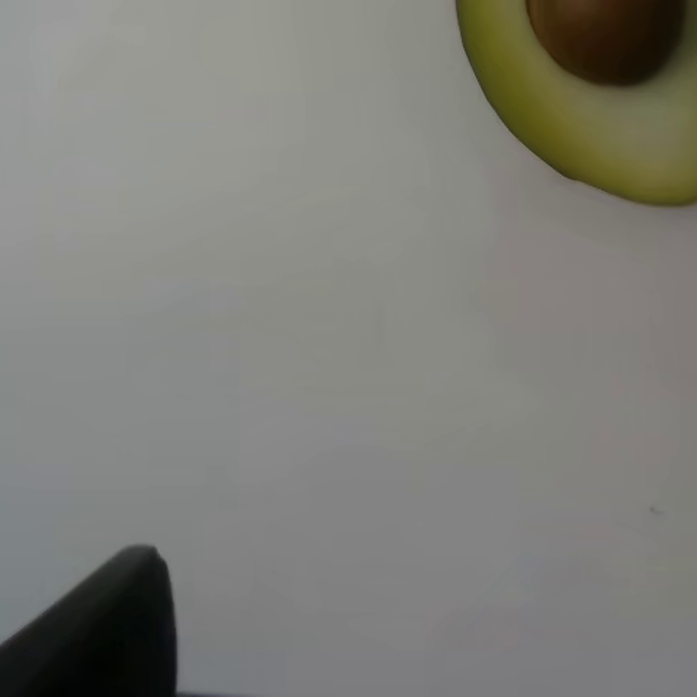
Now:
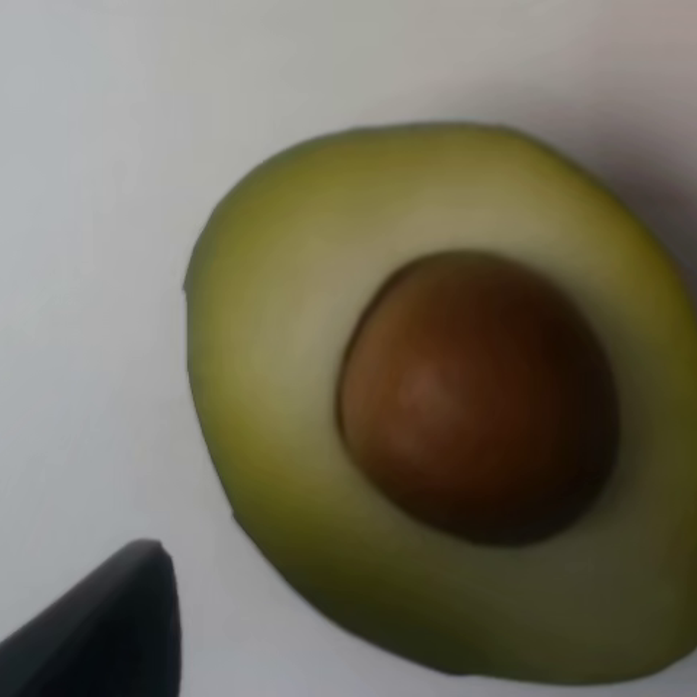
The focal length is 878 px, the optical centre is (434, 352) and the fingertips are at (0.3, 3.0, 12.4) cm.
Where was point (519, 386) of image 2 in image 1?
out of view
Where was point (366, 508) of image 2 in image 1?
[531, 53]
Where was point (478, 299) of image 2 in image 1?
out of view
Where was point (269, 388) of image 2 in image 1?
out of view
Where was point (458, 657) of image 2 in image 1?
[572, 166]
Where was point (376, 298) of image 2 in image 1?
out of view
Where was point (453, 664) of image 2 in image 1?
[569, 171]
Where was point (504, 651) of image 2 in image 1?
[600, 167]
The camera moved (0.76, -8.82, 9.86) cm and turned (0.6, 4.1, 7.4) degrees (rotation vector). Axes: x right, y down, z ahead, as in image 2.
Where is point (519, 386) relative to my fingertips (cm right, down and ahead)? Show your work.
Same point in image 1: out of view, so can't triangulate
Estimated depth ≈ 10.7 cm
Right of the camera = (x - centre x) * depth / focal length = (519 - 434) * 10.7 / 878 = 1.0 cm
Down from the camera = (y - centre y) * depth / focal length = (386 - 352) * 10.7 / 878 = 0.4 cm
From the fingertips = (right, down, depth) - fingertips = (1.0, 0.4, 10.7) - (0.3, 3.0, 12.4) = (0.7, -2.6, -1.7) cm
Is that point where the fingertips would close? no
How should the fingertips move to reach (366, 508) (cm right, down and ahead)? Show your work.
Same point in image 1: (531, 53)
Lens distortion: small
Corrected for the turn = (531, 53) rotated by (-0.6, -4.1, -7.4) degrees = (429, 58)
Disparity in y = 58 - 508 = -450 px
Pixels from centre = 58 - 352 = -294 px
Depth = (focal length * move down - pixels from centre * move ahead) / disparity = (878 * (-8.82) - (-294) * 9.86) / (-450) = (-7743.96 - (-2898.84)) / (-450) = -4845.12 / (-450) = 10.8 cm
Right of the camera = (x - centre x) * depth / focal length = (366 - 434) * 10.8 / 878 = -0.8 cm
Down from the camera = (y - centre y) * depth / focal length = (508 - 352) * 10.8 / 878 = 1.9 cm
From the fingertips = (right, down, depth) - fingertips = (-0.8, 1.9, 10.8) - (0.3, 3.0, 12.4) = (-1.1, -1.1, -1.6) cm
Is that point where the fingertips would close? maybe
